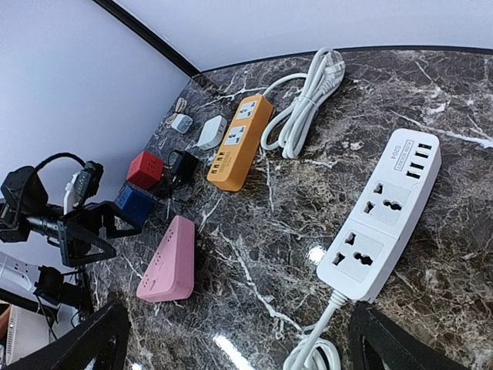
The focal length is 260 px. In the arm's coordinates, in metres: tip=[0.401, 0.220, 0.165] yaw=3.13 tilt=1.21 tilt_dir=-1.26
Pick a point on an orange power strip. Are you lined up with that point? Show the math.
Orange power strip: at (232, 165)
Going straight down, the gripper lands at: (355, 329)
Error right in the picture ≈ -0.117 m
Error up in the picture ≈ 0.227 m
Picture right, in the arm's axes = (cos(yaw), sin(yaw)) = (cos(3.13), sin(3.13)) = (-1.000, 0.012)
Picture up, in the arm's axes = (-sin(yaw), cos(yaw)) = (-0.012, -1.000)
Move = error right × picture right + error up × picture up = -0.117 × (-1.000, 0.012) + 0.227 × (-0.012, -1.000) = (0.114, -0.228) m
New position = tip + move = (0.401, 0.220) + (0.114, -0.228) = (0.515, -0.008) m
Length of the move = √(0.114² + (-0.228)²) = 0.255 m
Lined up (within 0.02 m)? 0.255 ≥ 0.02, so no
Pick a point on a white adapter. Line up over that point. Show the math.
White adapter: at (214, 127)
Going straight down, the gripper lands at: (355, 329)
Error right in the picture ≈ -0.175 m
Error up in the picture ≈ 0.364 m
Picture right, in the arm's axes = (cos(yaw), sin(yaw)) = (cos(3.13), sin(3.13)) = (-1.000, 0.012)
Picture up, in the arm's axes = (-sin(yaw), cos(yaw)) = (-0.012, -1.000)
Move = error right × picture right + error up × picture up = -0.175 × (-1.000, 0.012) + 0.364 × (-0.012, -1.000) = (0.171, -0.366) m
New position = tip + move = (0.401, 0.220) + (0.171, -0.366) = (0.572, -0.146) m
Length of the move = √(0.171² + (-0.366)²) = 0.404 m
Lined up before the move (within 0.02 m)? 0.404 ≥ 0.02, so no
